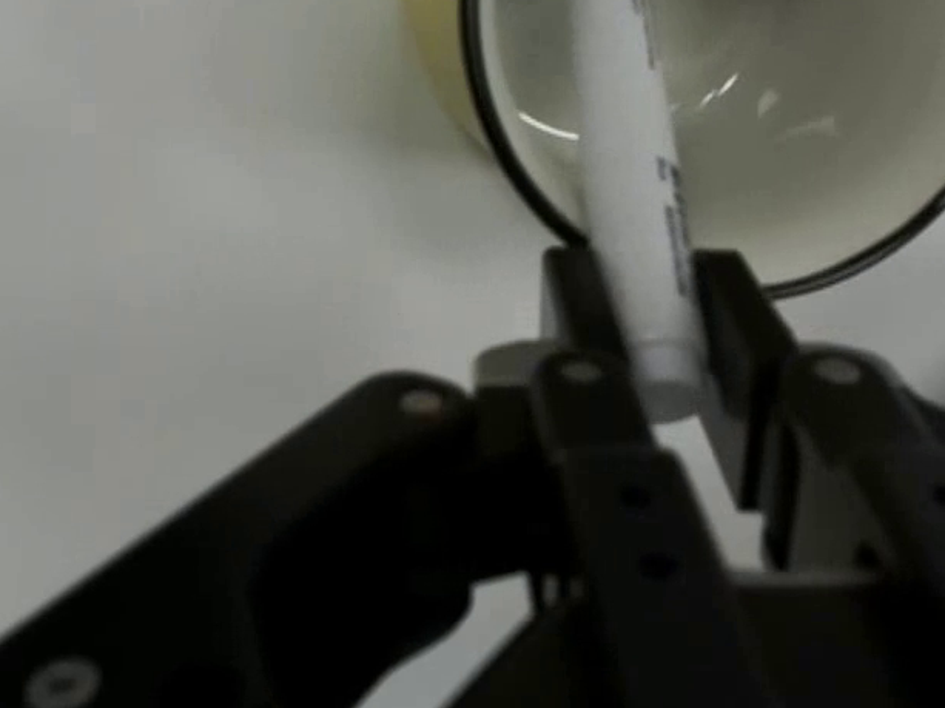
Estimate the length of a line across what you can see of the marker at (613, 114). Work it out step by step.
Actual span ≈ 1.3 cm
Endpoints: (580, 119), (667, 106)
Span in the image = √((667 − 580)² + (119 − 106)²) = 88 px
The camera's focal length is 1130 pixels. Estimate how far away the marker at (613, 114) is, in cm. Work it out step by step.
Depth = focal length × actual span ÷ span in the image = 1130 × 1.3 ÷ 88 = 16.7 cm
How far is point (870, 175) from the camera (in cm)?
20.3
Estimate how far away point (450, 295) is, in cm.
26.9
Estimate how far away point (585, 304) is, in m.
0.149
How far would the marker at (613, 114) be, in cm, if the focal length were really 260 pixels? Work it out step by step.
Depth = focal length × actual span ÷ span in the image = 260 × 1.3 ÷ 88 = 3.8 cm
